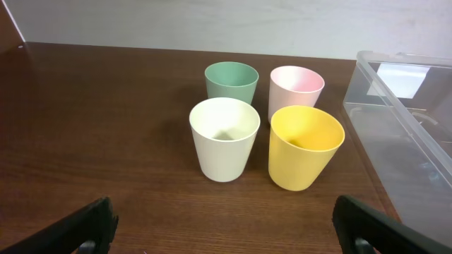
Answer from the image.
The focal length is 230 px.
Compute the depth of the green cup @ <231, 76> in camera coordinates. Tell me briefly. Around 0.369 m.
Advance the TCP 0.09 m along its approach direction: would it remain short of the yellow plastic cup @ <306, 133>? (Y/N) Y
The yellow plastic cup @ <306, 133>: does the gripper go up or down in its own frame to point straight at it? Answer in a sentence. Move the gripper down.
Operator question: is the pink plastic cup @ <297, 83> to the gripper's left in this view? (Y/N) N
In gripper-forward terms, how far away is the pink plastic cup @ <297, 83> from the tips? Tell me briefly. Something like 0.286 m.
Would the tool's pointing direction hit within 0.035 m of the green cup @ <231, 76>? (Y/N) Y
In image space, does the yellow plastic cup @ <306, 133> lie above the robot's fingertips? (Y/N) Y.
